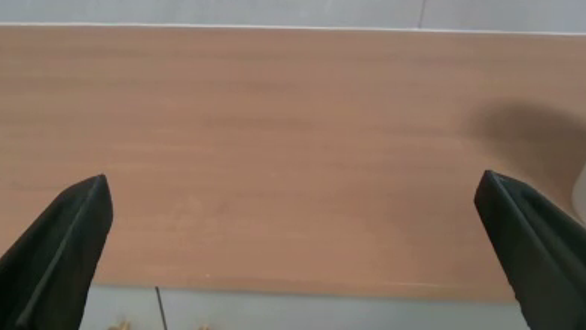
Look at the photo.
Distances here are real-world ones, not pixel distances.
The distance separating pixel (178, 246) and pixel (187, 154) is roughly fifteen centimetres.
From the viewpoint of this photo, pixel (567, 103) is seventy-two centimetres away.
Comparing pixel (53, 65) and pixel (20, 130), the smaller distance from the camera belongs to pixel (20, 130).
Along the camera's viewing axis, pixel (187, 154) is fifty-seven centimetres out.
Pixel (113, 157) sits fifty-six centimetres from the camera.
From the lens, pixel (178, 246) is about forty-four centimetres away.
From where the picture was taken, pixel (198, 249) is about forty-four centimetres away.
